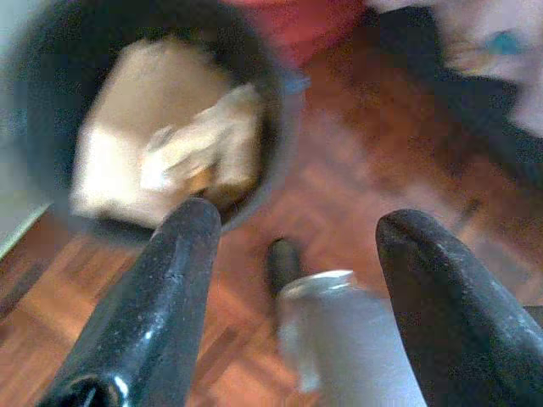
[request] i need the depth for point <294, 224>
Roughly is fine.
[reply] approximately 65 cm
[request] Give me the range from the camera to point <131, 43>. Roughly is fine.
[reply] approximately 41 cm
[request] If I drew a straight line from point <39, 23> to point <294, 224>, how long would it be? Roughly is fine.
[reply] approximately 47 cm
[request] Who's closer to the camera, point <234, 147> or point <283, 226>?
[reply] point <234, 147>
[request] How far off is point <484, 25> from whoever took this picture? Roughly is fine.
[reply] approximately 40 cm
